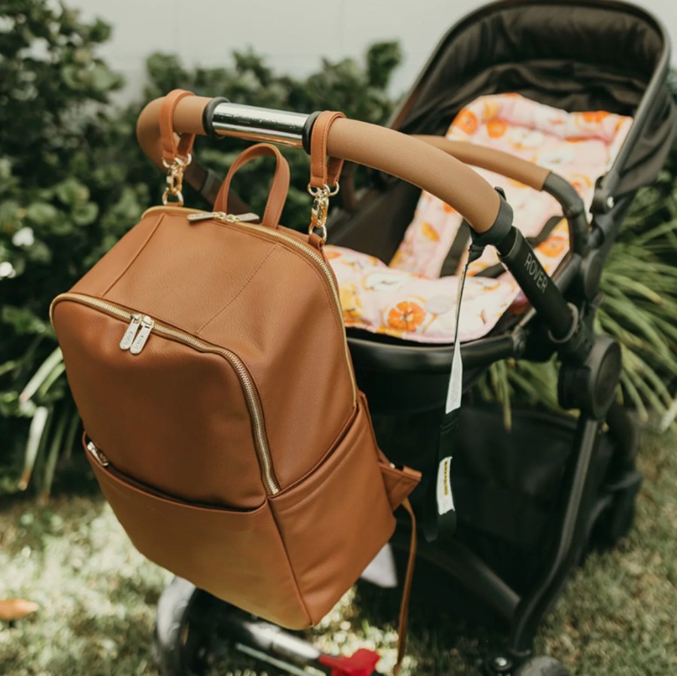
Compute the depth of the floral seat liner @ column 439, row 225 in camera coordinates. In m, please. Round it. -> About 1.8 m
depth of the gold carabiner clip @ column 320, row 208
In m, please. Round it. -> About 1.2 m
How far off is the stroller handlebar @ column 338, row 144 from whoever took this picture, in m? Round it. -> About 1.2 m
distance camera the spot at pixel column 297, row 525
In m, please. Round it. -> About 1.3 m
The spot at pixel column 405, row 327 is how far from the camera, in m? Round it. -> About 1.4 m
